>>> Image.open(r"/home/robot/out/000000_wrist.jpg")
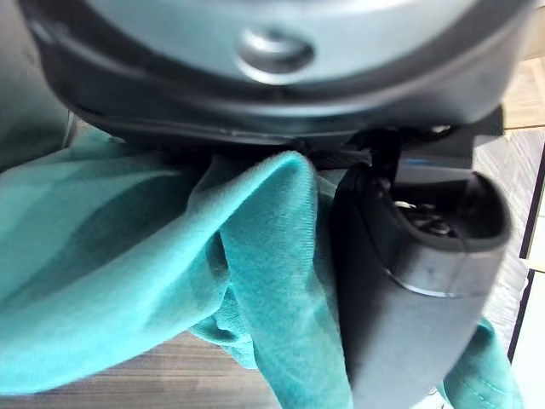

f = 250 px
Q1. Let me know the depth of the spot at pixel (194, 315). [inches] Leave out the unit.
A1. 2.5

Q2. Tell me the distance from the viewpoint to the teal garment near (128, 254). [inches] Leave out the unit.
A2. 2.2

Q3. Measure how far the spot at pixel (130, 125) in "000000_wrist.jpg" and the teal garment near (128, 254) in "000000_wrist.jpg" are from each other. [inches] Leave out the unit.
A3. 1.1

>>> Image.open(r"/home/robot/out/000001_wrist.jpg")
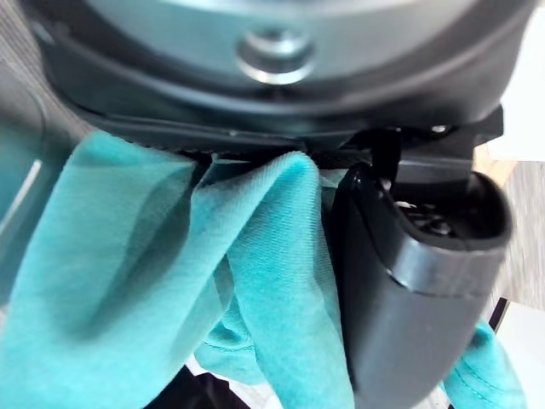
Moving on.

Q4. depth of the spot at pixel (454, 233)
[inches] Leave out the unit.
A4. 2.0

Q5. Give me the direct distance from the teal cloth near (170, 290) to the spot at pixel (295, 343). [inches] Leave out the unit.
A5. 1.3

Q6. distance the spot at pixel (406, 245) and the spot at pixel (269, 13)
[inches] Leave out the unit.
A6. 1.7

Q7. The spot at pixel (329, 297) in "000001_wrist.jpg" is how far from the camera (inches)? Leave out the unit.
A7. 2.5

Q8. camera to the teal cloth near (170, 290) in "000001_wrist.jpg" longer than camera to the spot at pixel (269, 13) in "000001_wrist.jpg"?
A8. Yep.

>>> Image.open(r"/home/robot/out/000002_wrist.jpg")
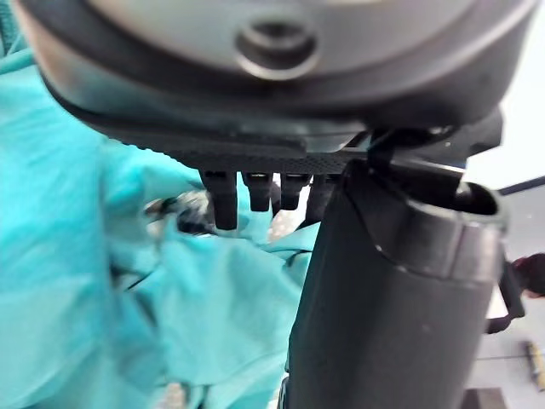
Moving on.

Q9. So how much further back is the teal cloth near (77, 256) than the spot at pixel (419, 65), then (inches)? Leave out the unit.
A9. 4.2

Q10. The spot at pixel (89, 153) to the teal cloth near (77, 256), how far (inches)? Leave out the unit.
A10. 2.7

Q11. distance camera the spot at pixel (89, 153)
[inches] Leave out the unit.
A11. 6.5

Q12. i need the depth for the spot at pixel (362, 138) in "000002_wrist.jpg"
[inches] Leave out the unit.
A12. 2.4

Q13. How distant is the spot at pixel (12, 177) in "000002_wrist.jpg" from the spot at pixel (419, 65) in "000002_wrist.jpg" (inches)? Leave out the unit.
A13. 8.2

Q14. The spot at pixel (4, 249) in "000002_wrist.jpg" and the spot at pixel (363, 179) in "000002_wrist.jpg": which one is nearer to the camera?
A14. spot at pixel (363, 179) in "000002_wrist.jpg"

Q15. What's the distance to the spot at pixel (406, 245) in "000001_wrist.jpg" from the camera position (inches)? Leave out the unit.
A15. 1.9

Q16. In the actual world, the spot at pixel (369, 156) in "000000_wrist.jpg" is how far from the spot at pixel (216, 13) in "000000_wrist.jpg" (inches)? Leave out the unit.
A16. 1.9

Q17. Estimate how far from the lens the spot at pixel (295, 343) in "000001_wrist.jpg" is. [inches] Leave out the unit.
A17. 2.4

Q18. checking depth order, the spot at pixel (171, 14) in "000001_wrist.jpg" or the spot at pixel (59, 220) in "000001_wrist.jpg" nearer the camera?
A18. spot at pixel (171, 14) in "000001_wrist.jpg"

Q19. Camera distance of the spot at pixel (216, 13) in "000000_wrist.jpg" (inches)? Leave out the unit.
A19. 1.4

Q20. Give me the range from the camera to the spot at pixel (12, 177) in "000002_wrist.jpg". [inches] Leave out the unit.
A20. 5.7

